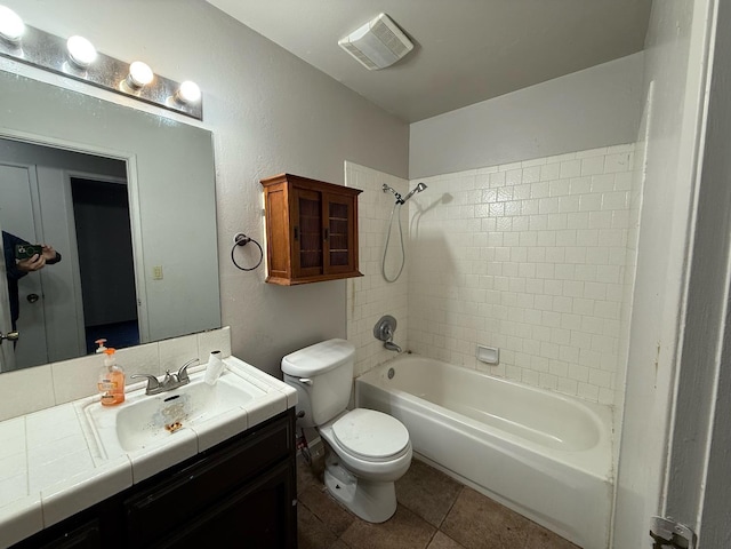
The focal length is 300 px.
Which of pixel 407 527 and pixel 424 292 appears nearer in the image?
pixel 407 527

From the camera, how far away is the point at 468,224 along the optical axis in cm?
229

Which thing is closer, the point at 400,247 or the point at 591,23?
the point at 591,23

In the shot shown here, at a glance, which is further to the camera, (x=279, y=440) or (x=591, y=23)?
(x=591, y=23)

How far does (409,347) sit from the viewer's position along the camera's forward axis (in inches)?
106

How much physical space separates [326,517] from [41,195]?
184cm

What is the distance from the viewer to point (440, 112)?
232 centimetres

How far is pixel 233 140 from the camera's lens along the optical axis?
1.45 m

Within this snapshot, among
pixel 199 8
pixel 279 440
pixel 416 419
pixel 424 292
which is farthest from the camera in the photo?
pixel 424 292

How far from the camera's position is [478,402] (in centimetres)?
229

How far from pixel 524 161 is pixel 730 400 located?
201 centimetres

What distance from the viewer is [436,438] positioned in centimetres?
176

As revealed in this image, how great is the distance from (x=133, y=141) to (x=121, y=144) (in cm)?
4

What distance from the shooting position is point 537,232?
201 cm

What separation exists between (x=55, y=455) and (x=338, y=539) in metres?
1.22

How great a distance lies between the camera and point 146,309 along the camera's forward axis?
1.23 m

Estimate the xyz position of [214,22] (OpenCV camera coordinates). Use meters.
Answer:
(-0.69, -1.15, 1.36)

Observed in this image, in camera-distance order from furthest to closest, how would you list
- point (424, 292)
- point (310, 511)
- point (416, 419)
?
point (424, 292)
point (416, 419)
point (310, 511)

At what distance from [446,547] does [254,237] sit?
5.78ft

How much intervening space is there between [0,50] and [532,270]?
2639 millimetres

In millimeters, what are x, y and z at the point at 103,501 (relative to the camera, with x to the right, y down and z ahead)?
(-633, 547, 714)

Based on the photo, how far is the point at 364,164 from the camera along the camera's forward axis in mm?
2148

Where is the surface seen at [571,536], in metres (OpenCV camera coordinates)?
(0.97, 1.23, 1.39)
